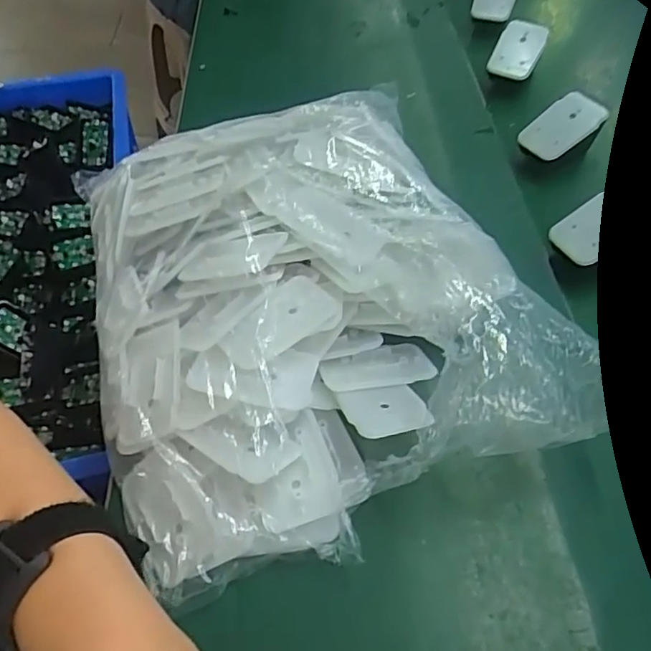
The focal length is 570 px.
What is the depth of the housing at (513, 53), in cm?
54.6
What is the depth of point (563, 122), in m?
0.468
